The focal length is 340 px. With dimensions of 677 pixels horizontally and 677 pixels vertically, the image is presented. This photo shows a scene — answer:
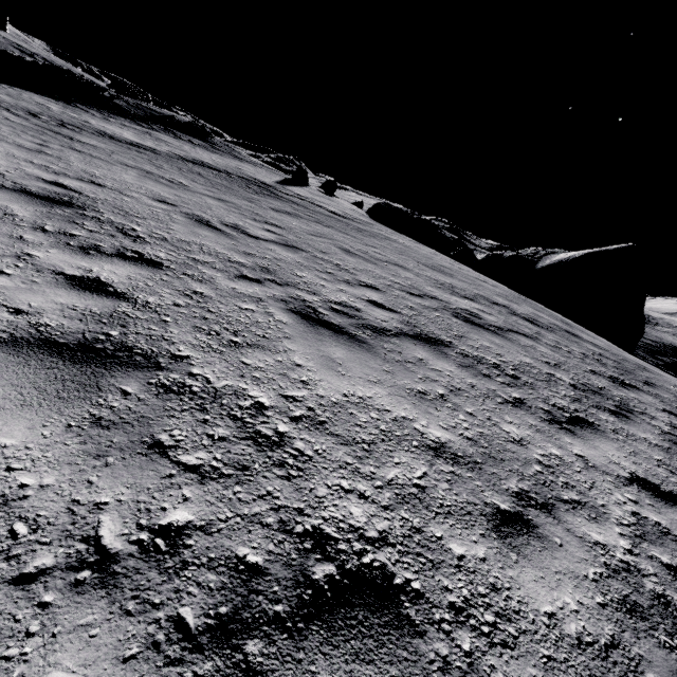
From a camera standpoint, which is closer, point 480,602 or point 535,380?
point 480,602

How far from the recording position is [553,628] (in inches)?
67.4

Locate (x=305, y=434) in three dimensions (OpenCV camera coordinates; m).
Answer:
(-0.23, 0.67, 2.35)

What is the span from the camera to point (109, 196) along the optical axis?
20.4 ft

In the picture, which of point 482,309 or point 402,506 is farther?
point 482,309

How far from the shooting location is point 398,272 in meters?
9.39

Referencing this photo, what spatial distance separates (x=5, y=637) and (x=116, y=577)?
0.99 feet

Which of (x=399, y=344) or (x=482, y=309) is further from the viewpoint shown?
(x=482, y=309)

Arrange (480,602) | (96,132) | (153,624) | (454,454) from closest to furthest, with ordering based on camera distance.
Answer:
(153,624) → (480,602) → (454,454) → (96,132)

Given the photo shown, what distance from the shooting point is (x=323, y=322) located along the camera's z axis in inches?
172

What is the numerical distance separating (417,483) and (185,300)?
2819 mm

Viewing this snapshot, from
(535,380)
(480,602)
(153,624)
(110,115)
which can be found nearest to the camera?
(153,624)

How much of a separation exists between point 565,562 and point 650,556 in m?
0.92

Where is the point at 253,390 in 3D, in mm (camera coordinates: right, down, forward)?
(-650, 400, 2584)

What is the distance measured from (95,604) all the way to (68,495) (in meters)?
0.50

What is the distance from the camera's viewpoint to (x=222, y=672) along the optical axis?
115 centimetres

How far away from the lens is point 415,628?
149cm

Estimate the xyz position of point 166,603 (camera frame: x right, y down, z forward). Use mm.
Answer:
(-641, 988, 1263)

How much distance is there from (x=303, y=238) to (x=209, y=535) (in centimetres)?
841

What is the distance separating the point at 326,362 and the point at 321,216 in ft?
42.3

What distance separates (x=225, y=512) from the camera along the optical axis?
166 cm

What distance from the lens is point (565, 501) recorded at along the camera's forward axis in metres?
2.71

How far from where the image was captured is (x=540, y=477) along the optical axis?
2.90m
